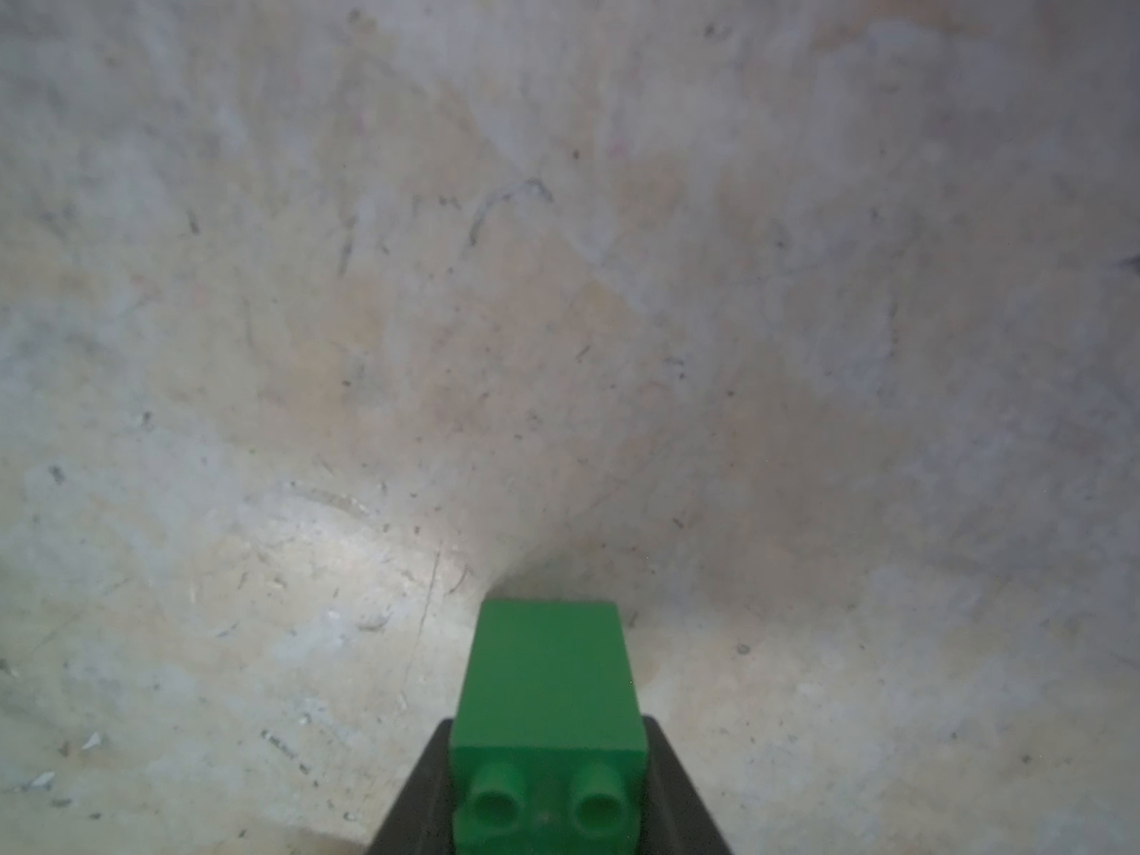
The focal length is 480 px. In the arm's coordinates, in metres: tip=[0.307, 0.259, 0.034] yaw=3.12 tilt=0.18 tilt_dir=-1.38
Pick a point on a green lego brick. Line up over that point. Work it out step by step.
Green lego brick: at (546, 688)
Where the gripper would land: (555, 727)
Offset right in the picture ~ -0.001 m
Offset up in the picture ~ 0.014 m
Picture right, in the arm's axes = (cos(yaw), sin(yaw)) = (cos(3.12), sin(3.12)) = (-1.000, 0.022)
Picture up, in the arm's axes = (-sin(yaw), cos(yaw)) = (-0.022, -1.000)
Move = offset right * picture right + offset up * picture up = -0.001 * (-1.000, 0.022) + 0.014 * (-0.022, -1.000) = (0.001, -0.014) m
Goal = tip + move = (0.307, 0.259) + (0.001, -0.014) = (0.308, 0.245) m
Length of the move = sqrt(0.001**2 + (-0.014)**2) = 0.014 m
Lined up already (within 0.02 m)? 0.014 < 0.02, so yes
